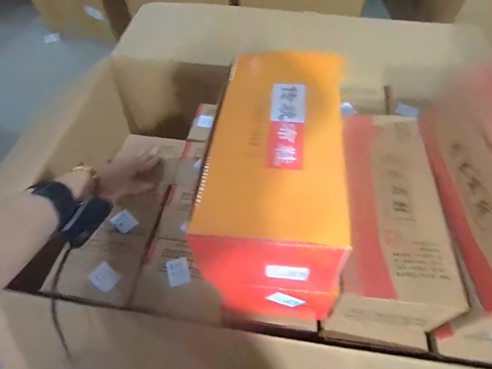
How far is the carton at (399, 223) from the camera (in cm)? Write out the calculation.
Edge pixels: (413, 117), (399, 325)
Actual size ≈ 30.2 cm
Apparent size = √((413 − 399)² + (325 − 117)²) = 208 px
Focal length ≈ 310 px
Depth = focal length × actual size / apparent size = 310 × 30.2 / 208 = 45.0 cm
